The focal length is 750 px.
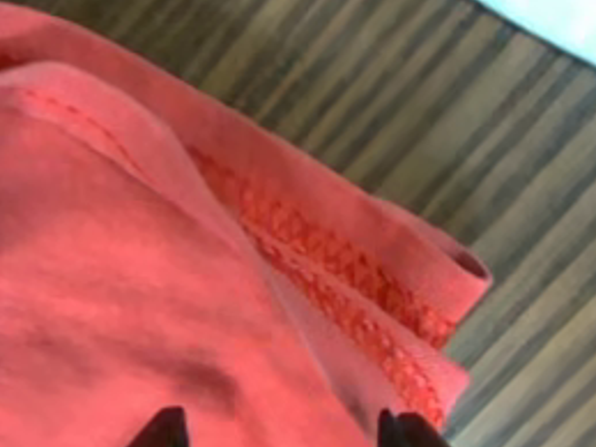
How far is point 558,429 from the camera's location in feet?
0.45

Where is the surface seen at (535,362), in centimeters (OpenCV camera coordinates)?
(4.2, 2.4, 13.2)

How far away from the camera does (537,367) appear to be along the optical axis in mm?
132

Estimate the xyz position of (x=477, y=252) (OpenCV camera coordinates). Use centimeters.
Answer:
(3.0, 0.5, 12.5)

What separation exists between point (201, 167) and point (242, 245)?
0.047 feet

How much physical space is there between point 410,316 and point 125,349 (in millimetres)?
48

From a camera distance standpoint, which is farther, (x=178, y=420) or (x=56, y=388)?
(x=56, y=388)

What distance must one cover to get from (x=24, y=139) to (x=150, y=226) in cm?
2.4

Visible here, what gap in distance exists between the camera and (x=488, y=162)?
12.0 cm

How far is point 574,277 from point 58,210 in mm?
86

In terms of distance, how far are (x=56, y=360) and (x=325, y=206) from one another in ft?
0.17

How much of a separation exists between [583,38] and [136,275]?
0.08 metres

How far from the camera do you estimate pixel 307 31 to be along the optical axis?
0.11m

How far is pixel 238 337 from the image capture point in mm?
126

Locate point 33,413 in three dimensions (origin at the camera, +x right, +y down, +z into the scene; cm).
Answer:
(-4.6, 3.3, 13.2)

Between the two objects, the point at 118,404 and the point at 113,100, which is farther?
the point at 118,404

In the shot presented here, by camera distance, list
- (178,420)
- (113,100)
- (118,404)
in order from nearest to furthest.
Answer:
(178,420) < (113,100) < (118,404)

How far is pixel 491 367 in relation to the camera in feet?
0.43

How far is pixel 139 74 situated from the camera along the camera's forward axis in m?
0.11

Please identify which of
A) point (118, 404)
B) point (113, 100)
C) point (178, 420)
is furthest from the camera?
point (118, 404)

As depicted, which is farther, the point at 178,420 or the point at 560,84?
the point at 560,84

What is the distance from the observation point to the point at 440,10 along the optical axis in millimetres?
113

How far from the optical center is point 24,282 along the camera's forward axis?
0.406 feet
